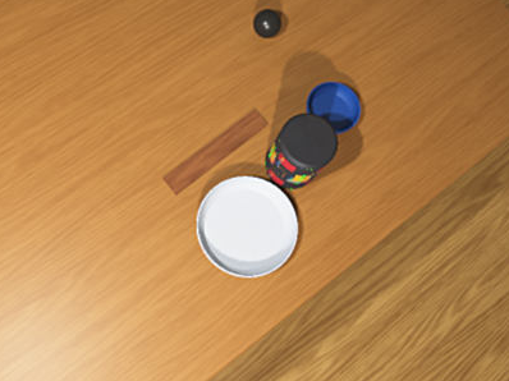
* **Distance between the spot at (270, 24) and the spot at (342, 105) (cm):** 15.8 cm
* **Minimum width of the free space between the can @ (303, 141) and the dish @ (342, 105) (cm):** 2.7 cm
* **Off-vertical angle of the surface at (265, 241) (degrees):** 90 degrees
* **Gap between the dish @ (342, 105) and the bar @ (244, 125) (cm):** 5.8 cm
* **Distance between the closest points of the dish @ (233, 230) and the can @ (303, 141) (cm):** 1.0 cm
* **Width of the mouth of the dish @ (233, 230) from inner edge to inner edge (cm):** 13.2 cm
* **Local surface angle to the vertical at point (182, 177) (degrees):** 90 degrees
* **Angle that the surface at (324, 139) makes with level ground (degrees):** 0 degrees
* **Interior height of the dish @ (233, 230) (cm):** 2.2 cm
